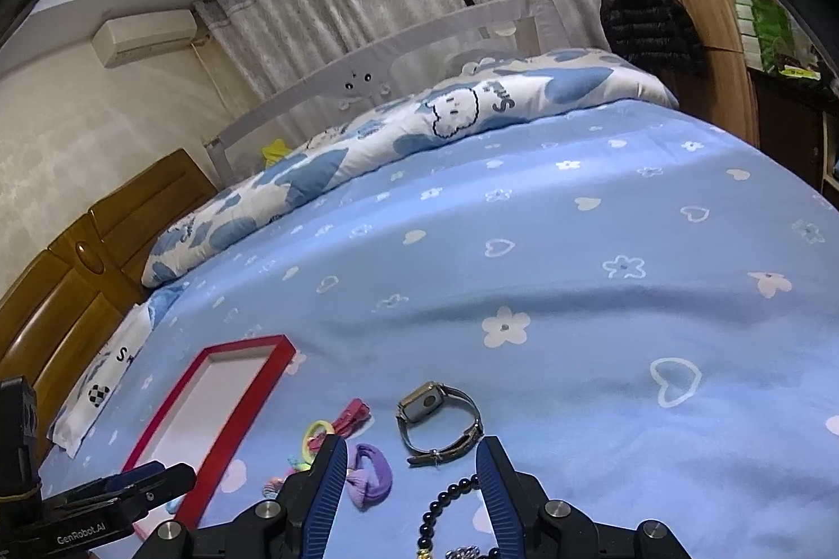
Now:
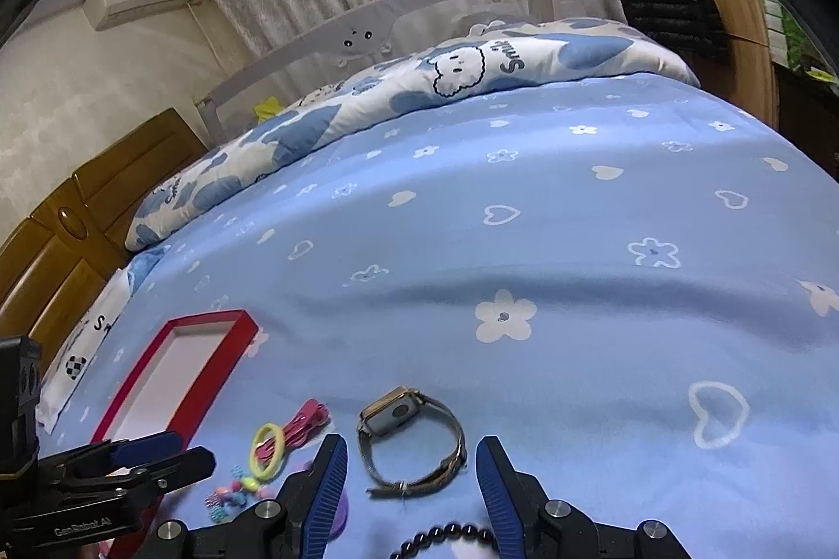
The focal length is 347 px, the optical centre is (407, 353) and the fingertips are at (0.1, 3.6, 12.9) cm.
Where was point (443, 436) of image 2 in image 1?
[464, 417]
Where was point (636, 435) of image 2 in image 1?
[609, 402]
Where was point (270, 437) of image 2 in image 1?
[320, 431]
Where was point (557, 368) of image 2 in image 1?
[548, 361]
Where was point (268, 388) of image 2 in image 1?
[313, 396]
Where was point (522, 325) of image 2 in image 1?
[519, 332]
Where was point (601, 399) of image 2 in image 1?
[582, 379]
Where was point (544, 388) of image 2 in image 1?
[539, 376]
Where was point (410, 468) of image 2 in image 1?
[440, 440]
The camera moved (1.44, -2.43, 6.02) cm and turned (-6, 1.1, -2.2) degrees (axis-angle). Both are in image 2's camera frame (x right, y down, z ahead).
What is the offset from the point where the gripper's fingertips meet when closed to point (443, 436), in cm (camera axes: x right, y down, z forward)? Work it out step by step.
Match in image 1: (464, 417)
Lens distortion: small
Without the rotation = (464, 417) rotated by (6, -1.1, 2.2) degrees = (455, 382)
Parallax in y = 382 - 436 = -54 px
Pixels from centre = 382 - 353 = 29 px
Depth = (focal length · move down - pixels from centre · move ahead) / parallax = (347 · (-2.43) - 29 · 6.02) / (-54) = (-843.21 - 174.58) / (-54) = -1017.79 / (-54) = 18.8 cm
Right of the camera = (x - centre x) · depth / focal length = (443 - 407) · 18.8 / 347 = 2.0 cm
Down from the camera = (y - centre y) · depth / focal length = (436 - 353) · 18.8 / 347 = 4.5 cm
From the fingertips = (right, down, depth) - fingertips = (2.0, 4.5, 18.8) - (0.1, 3.6, 12.9) = (1.9, 0.9, 5.9) cm
Between the fingers? no
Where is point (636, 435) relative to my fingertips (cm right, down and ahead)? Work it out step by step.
Match in image 1: (609, 402)
Lens distortion: too large to triangulate
Depth ≈ 13.8 cm
Right of the camera ≈ 11.1 cm
Down from the camera ≈ 4.0 cm
From the fingertips = (right, down, depth) - fingertips = (11.1, 4.0, 13.8) - (0.1, 3.6, 12.9) = (11.0, 0.4, 0.9) cm
Between the fingers? no
